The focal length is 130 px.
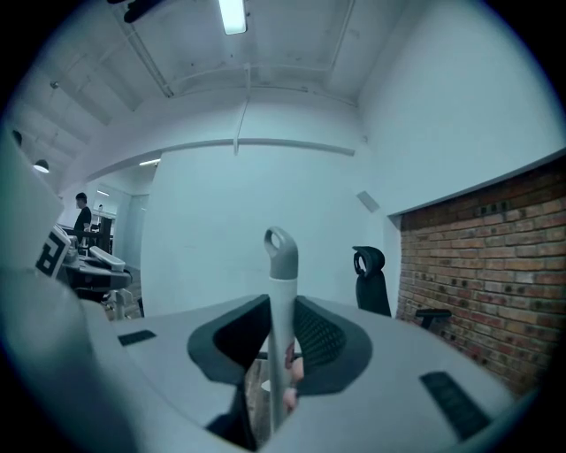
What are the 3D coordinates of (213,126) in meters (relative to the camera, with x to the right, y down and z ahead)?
(-0.769, -1.114, 1.146)

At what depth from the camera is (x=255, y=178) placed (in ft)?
3.787

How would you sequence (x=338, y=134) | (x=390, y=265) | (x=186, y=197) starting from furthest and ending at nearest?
(x=338, y=134)
(x=186, y=197)
(x=390, y=265)

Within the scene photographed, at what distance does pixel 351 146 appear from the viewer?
1196 millimetres

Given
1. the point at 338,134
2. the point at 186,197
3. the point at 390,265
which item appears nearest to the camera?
the point at 390,265

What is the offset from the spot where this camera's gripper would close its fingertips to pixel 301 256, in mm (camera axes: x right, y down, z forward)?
(149, 182, 981)

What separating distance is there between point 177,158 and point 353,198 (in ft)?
6.242

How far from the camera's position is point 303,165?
47.10 inches

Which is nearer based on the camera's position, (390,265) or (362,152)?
(390,265)

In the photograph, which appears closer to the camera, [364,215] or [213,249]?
[213,249]

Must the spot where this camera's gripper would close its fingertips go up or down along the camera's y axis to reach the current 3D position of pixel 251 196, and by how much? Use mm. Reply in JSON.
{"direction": "up", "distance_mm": 326}

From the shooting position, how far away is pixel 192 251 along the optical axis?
1042 mm

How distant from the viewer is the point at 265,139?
3.787ft

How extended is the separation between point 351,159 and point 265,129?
947 millimetres

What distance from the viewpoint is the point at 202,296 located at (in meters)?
0.991

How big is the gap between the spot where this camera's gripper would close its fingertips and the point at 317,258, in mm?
1046

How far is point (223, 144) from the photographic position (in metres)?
1.182

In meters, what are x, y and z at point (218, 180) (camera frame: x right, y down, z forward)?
(-0.609, -0.448, 1.135)

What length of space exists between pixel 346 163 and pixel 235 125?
1228mm

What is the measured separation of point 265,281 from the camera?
104.6 centimetres

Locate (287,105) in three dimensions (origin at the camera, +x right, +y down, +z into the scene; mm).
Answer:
(45, -1421, 1227)

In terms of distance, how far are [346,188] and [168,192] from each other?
1.787 m

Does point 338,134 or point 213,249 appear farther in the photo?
point 338,134

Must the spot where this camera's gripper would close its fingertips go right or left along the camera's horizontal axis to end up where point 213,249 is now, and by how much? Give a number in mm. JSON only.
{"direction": "left", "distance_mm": 596}

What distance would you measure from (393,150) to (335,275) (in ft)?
3.951

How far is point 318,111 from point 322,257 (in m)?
1.627

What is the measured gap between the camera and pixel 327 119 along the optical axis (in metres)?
1.229
